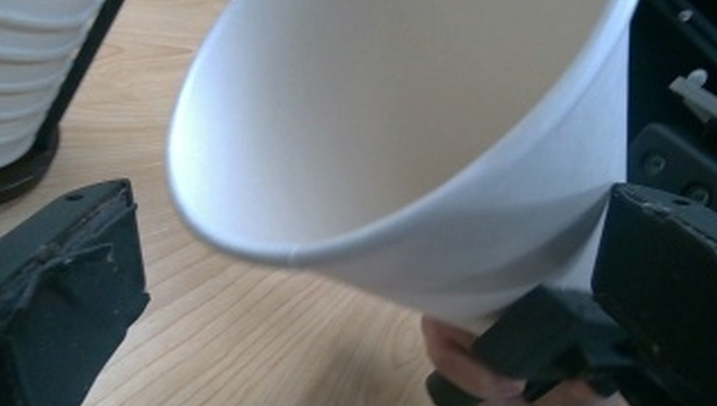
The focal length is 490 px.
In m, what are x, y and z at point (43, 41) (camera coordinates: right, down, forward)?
(-0.107, -0.055, 0.161)

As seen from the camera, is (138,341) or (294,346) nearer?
(138,341)

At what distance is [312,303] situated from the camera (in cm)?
29.0

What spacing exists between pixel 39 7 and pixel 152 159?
13.4cm

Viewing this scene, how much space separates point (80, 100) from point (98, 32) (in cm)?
9.4

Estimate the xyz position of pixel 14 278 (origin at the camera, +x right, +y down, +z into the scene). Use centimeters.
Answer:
(-4.5, 1.0, 6.1)

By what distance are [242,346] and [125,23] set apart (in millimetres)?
261

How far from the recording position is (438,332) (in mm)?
215

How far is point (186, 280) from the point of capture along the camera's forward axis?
9.31 inches

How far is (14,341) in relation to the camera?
0.060 meters

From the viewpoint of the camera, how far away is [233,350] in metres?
0.228

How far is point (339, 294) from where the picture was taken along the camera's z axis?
313 millimetres

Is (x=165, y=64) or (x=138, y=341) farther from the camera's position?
(x=165, y=64)

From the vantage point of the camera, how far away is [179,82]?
351mm

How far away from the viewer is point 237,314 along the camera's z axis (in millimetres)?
244

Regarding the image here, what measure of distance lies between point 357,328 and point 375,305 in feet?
0.109

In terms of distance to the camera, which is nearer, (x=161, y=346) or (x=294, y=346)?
(x=161, y=346)

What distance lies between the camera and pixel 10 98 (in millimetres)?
169

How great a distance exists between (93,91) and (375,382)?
0.237 m

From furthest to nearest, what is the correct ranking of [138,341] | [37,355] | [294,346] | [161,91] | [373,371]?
[161,91] → [373,371] → [294,346] → [138,341] → [37,355]

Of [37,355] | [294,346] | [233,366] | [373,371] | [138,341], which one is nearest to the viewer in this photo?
[37,355]

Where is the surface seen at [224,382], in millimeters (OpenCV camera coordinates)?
(-60, 80, 214)

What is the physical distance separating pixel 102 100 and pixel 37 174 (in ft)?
0.300
